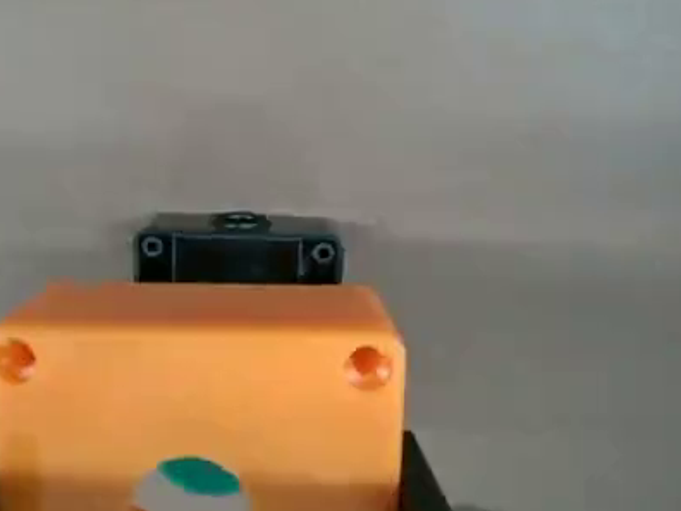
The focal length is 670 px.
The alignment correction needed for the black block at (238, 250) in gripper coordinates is 0.6cm right and 3.5cm up.
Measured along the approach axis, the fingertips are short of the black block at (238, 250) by 7.0cm.
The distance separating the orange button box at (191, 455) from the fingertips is 3.7cm.
